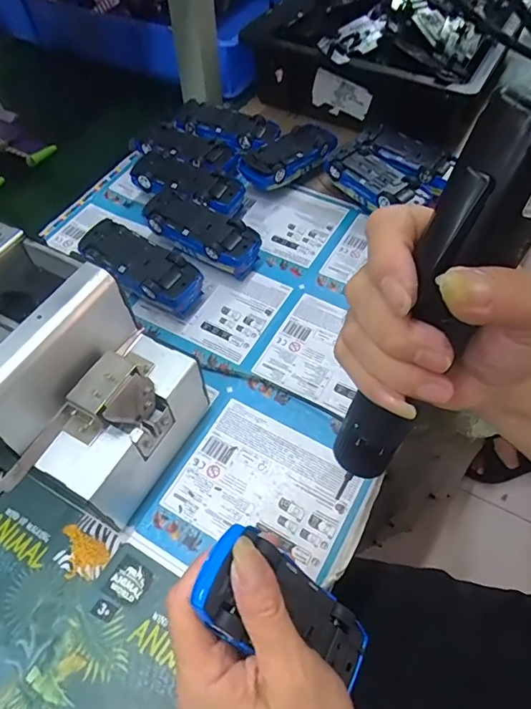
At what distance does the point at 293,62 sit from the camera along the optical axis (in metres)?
0.63

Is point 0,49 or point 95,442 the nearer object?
point 95,442

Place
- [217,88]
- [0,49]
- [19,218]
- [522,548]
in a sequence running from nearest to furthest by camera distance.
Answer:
[19,218], [217,88], [0,49], [522,548]

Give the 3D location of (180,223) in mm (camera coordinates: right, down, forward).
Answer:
(-89, -137, 501)

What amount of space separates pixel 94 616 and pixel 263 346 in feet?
0.85

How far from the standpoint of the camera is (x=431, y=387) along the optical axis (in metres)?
0.21

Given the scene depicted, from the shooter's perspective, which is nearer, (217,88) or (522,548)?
(217,88)

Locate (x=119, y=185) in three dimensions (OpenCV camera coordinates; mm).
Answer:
(-184, -212, 600)

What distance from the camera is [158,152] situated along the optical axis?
0.58 m

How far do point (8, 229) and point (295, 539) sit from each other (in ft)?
1.02

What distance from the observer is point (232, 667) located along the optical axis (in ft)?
0.79

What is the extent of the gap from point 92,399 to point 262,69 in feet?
1.85

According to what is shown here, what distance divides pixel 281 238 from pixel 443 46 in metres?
0.34

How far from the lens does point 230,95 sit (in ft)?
2.31

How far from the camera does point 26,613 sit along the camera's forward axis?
338 mm

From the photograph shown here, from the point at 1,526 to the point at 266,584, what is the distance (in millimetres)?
243

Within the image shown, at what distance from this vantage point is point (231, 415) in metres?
0.42

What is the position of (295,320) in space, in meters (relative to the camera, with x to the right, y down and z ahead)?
(0.030, -0.034, 0.477)

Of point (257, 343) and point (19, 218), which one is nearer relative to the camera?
point (257, 343)

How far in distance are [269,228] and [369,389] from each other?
37.0 cm

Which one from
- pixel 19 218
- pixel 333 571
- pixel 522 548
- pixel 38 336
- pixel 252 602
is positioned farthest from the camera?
pixel 522 548

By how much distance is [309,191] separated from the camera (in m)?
0.59

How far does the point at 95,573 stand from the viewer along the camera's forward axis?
35.1 centimetres
